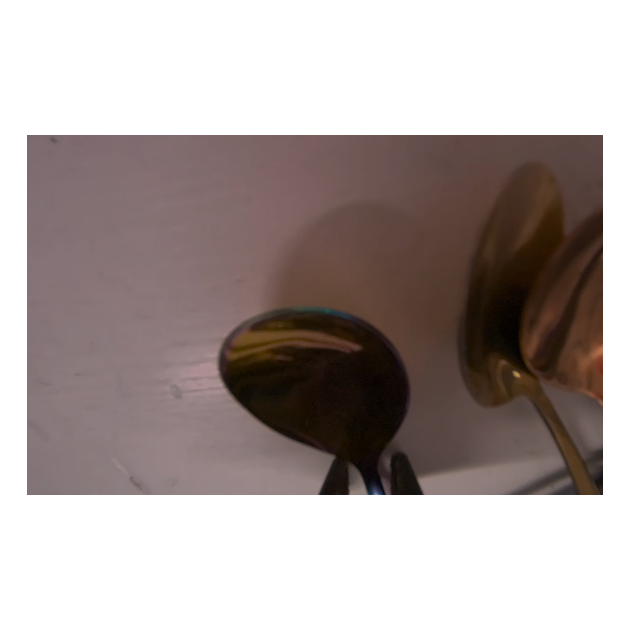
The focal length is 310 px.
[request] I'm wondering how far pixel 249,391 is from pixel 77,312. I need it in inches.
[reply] 1.7 inches
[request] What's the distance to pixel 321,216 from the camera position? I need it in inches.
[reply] 2.6 inches
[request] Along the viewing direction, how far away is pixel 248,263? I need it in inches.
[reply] 2.8 inches
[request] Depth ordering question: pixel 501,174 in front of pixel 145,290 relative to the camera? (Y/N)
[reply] Y
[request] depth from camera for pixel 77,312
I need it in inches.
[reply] 3.3 inches
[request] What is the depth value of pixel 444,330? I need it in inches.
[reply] 2.8 inches
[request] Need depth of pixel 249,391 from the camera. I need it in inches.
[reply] 3.1 inches
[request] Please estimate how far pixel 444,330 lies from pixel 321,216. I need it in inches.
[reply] 1.5 inches
